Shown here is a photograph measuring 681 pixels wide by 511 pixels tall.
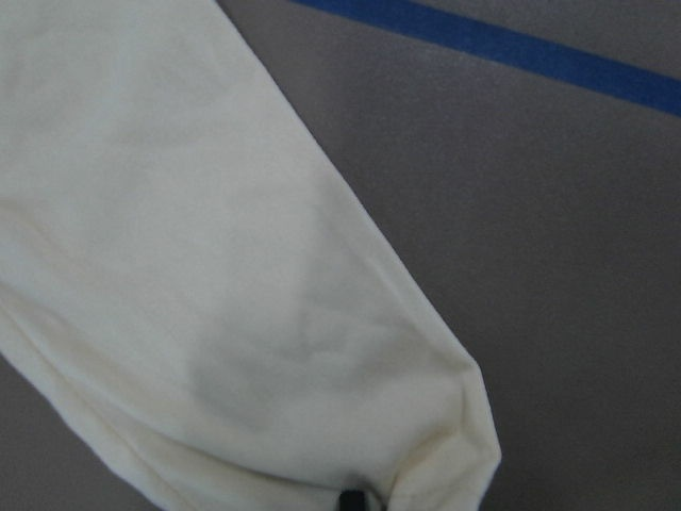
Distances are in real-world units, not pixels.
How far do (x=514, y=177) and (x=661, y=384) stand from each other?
76 millimetres

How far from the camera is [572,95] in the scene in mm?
146

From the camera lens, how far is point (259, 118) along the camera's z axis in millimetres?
152

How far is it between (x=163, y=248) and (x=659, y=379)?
15.6 centimetres

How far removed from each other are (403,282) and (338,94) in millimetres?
61

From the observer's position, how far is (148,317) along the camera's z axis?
154 mm

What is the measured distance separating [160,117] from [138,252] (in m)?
0.043

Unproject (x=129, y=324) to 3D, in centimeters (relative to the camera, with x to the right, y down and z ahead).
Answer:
(-6.7, 2.2, 15.5)

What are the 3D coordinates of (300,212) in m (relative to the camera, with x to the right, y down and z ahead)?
(-0.013, -0.013, 0.151)

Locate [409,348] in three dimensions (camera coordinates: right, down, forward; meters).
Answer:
(0.020, 0.029, 0.150)

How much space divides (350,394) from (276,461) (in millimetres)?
31

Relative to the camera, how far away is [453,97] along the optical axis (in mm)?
148

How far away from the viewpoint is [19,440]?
0.158m

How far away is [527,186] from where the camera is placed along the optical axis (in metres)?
0.148

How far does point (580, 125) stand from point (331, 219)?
0.079 m

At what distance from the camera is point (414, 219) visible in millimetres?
150

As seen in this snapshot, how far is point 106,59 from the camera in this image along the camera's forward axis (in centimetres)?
15.4

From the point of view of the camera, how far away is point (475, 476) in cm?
14.4
